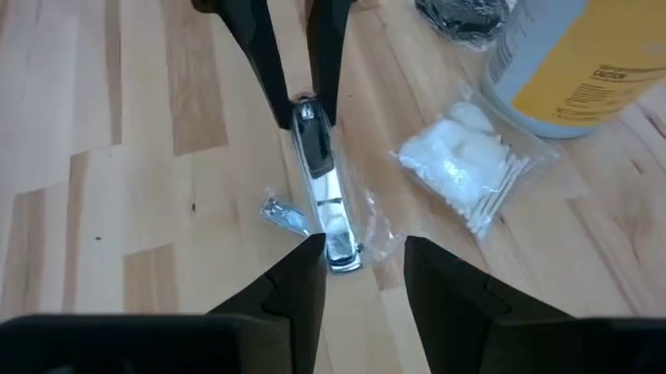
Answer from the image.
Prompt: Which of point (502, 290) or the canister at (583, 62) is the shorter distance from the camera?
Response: point (502, 290)

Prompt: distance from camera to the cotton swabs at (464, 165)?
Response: 240 millimeters

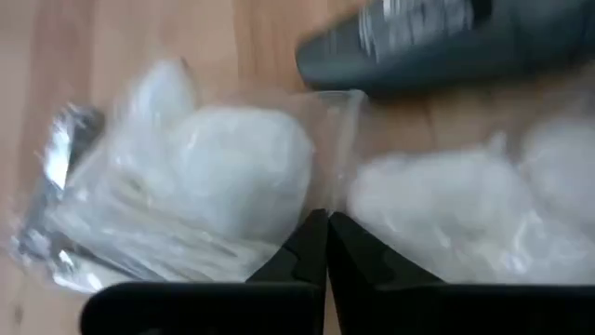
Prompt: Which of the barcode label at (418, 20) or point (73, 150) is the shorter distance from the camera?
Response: the barcode label at (418, 20)

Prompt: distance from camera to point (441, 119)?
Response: 115 millimeters

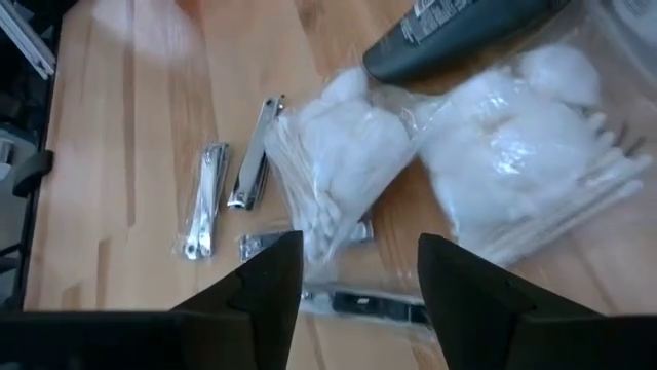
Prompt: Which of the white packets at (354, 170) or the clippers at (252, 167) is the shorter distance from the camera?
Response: the white packets

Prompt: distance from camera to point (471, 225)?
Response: 132 millimeters

